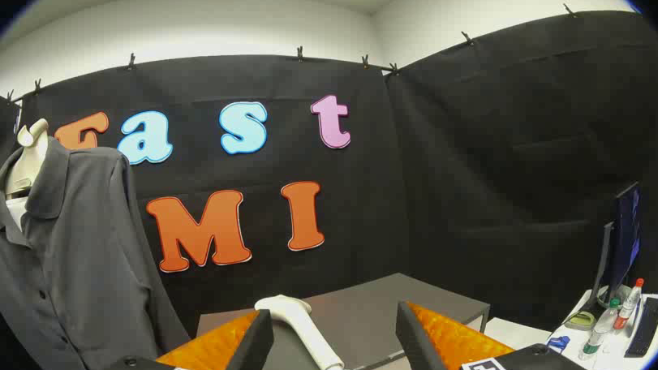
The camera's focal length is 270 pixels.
| estimated depth of the cabinet at (365, 323) (inches) | 16.4 |
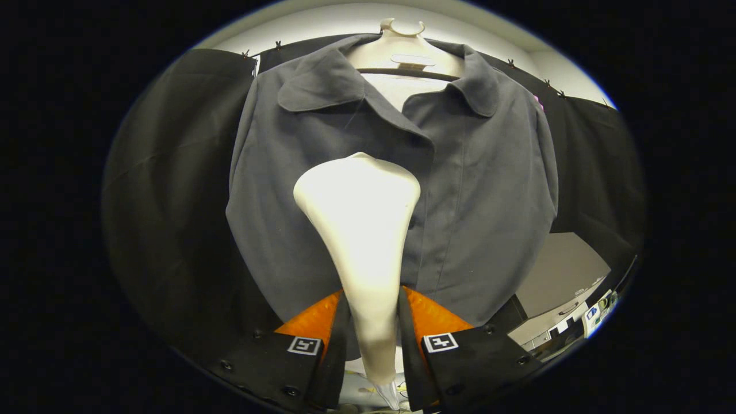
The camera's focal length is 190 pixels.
| estimated depth of pixel (313, 154) (inches) | 6.3 |
